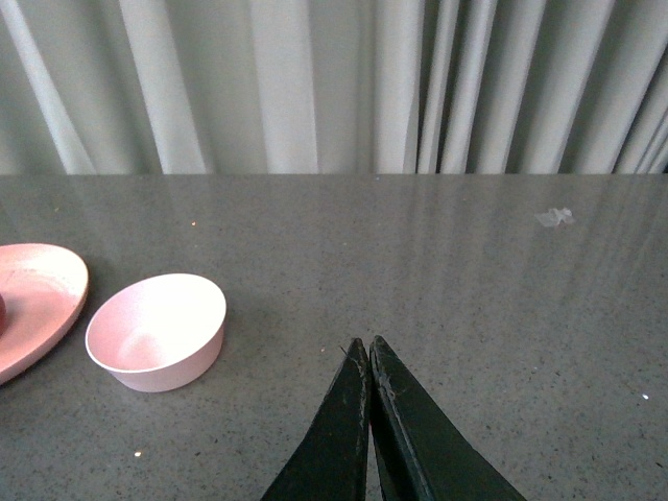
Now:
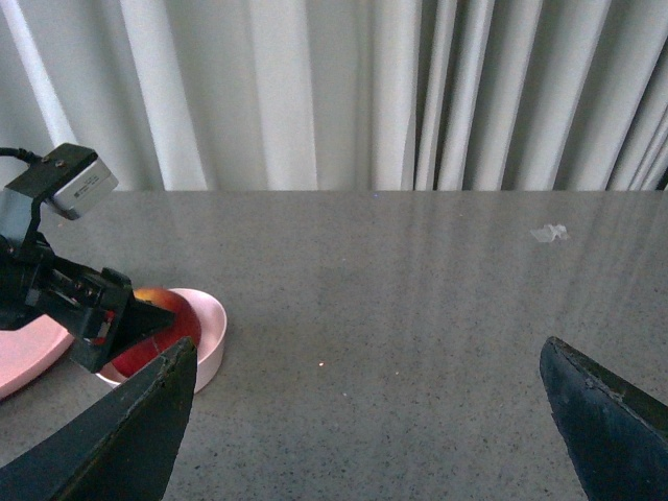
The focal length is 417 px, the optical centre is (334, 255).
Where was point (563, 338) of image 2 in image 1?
[567, 324]
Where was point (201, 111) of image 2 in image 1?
[199, 92]
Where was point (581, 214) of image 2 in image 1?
[587, 198]
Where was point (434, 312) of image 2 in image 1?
[437, 297]
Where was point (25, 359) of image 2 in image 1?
[23, 345]
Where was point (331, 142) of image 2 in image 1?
[332, 124]
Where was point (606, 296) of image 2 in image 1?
[612, 282]
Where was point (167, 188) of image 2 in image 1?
[165, 172]
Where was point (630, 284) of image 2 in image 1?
[636, 269]
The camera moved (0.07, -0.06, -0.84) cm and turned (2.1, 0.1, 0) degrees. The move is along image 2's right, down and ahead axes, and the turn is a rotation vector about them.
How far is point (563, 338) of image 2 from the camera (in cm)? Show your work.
Same point in image 1: (567, 324)
Lens distortion: small
With the camera's turn undone = (567, 324) rotated by (-2.1, -0.1, 0) degrees = (568, 340)
Parallax in x = 568 - 563 = 5 px, too small to triangulate
Estimated depth ~ 42.2 cm
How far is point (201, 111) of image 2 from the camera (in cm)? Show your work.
Same point in image 1: (199, 92)
Lens distortion: small
With the camera's turn undone = (199, 92) rotated by (-2.1, -0.1, 0) degrees = (200, 109)
Parallax in y = 109 - 111 = -2 px, too small to triangulate
Estimated depth ~ 67.6 cm
